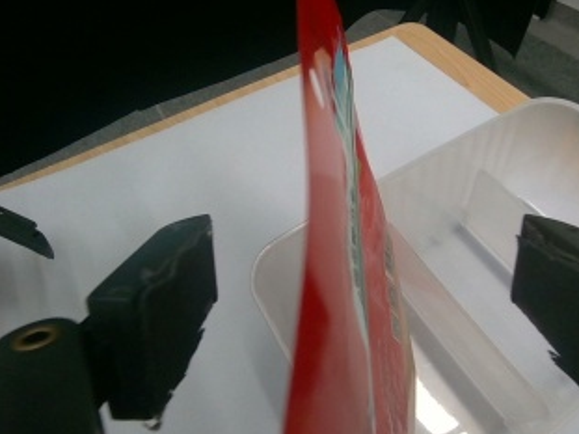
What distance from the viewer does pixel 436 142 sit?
0.36m

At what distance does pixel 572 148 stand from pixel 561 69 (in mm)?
1388

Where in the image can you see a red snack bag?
(347, 272)

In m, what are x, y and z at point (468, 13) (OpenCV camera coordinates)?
(0.519, -0.591, 1.122)

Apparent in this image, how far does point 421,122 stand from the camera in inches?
14.90

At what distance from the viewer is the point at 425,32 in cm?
48.3

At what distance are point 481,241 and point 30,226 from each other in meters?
0.30

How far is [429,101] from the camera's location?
1.290 ft

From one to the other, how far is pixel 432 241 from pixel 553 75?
137.9cm

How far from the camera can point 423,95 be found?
39.9 cm

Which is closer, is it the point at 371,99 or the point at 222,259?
the point at 222,259

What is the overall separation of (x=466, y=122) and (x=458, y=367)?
0.23 meters

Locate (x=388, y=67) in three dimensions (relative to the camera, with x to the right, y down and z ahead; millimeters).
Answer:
(108, -163, 433)

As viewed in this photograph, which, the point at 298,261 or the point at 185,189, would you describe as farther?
the point at 185,189

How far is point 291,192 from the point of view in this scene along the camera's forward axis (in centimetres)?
35.1

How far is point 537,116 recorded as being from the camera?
24.9 centimetres

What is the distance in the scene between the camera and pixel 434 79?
0.41 metres

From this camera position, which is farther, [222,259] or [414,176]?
[222,259]
